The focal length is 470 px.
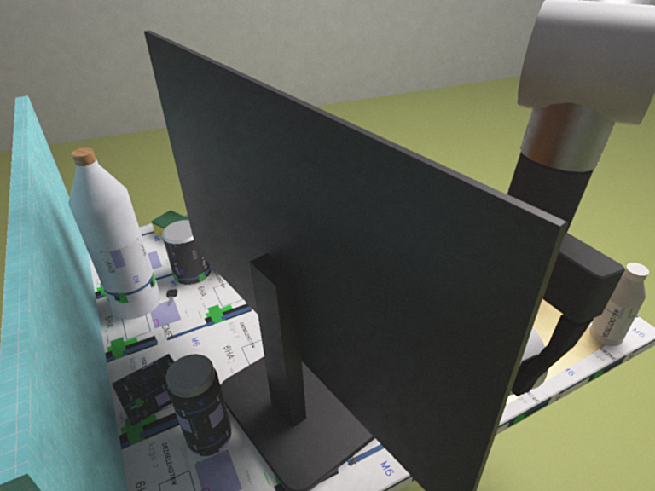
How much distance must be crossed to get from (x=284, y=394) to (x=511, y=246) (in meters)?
0.450

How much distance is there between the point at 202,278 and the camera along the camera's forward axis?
3.069 ft

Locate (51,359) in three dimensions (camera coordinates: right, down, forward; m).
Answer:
(-0.262, 0.108, 0.453)

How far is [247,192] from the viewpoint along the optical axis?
53.7cm

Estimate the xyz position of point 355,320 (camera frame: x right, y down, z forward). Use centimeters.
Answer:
(2.7, 7.2, 45.4)

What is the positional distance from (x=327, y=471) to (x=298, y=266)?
299 mm

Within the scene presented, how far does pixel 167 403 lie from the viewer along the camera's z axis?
0.716 m

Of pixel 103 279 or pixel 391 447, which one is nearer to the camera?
pixel 391 447

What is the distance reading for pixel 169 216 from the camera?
3.509 feet

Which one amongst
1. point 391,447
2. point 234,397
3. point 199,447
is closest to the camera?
point 391,447

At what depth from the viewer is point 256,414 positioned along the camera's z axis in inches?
27.22

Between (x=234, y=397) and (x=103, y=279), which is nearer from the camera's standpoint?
(x=234, y=397)

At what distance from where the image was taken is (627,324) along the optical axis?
758mm

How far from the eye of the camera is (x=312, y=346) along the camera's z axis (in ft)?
1.851

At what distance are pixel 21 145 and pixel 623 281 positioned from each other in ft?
3.066

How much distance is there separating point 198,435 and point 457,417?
37.6 centimetres

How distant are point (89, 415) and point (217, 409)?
0.486 feet

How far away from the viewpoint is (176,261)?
2.942 feet

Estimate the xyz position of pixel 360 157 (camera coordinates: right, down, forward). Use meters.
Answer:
(0.024, -0.065, 0.348)

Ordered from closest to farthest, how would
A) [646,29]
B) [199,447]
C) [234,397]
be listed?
[646,29]
[199,447]
[234,397]

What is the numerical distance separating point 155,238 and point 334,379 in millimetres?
670

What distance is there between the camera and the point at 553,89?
317 millimetres
